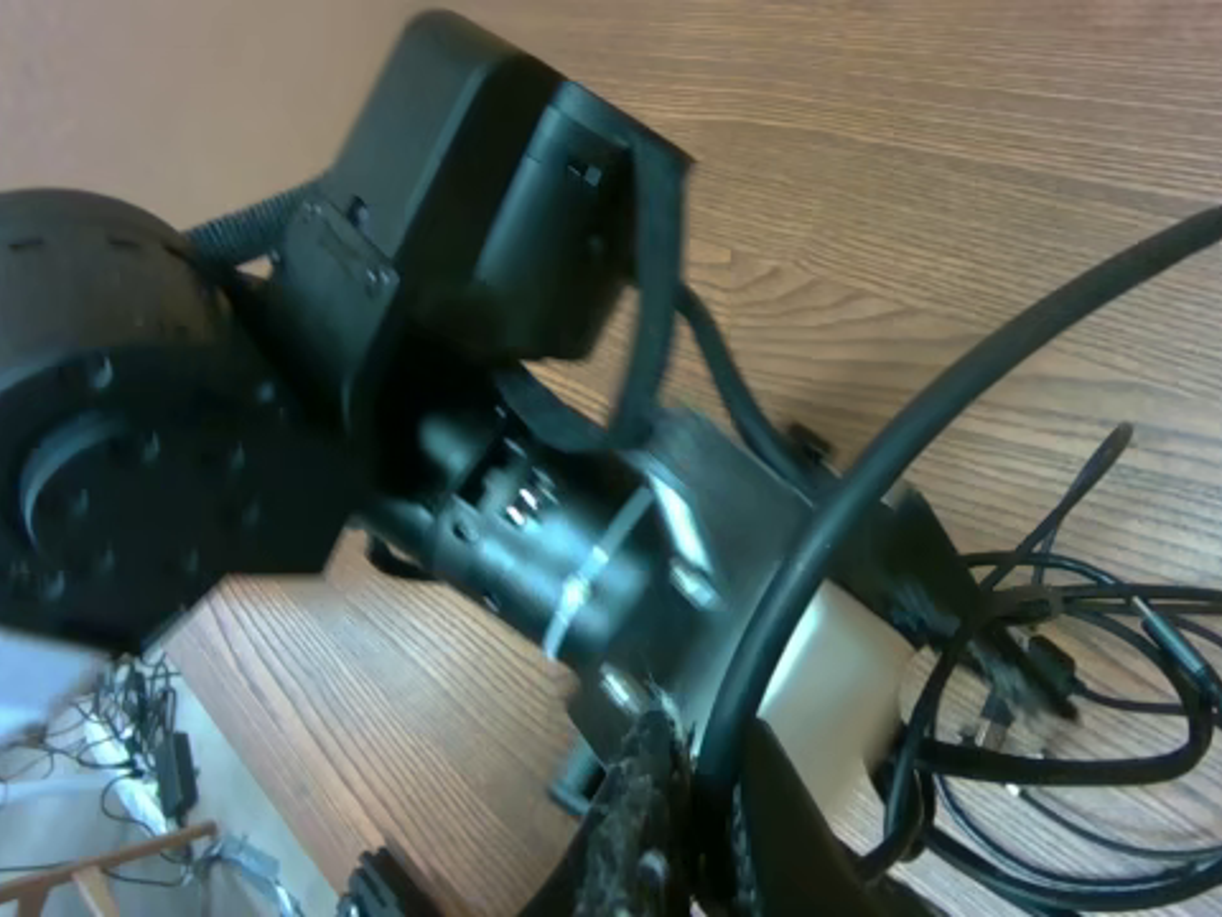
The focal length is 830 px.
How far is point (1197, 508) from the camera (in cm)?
36.9
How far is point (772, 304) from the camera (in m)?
0.52
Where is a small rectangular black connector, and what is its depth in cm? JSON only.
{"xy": [174, 752], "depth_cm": 235.4}
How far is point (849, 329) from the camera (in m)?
0.48
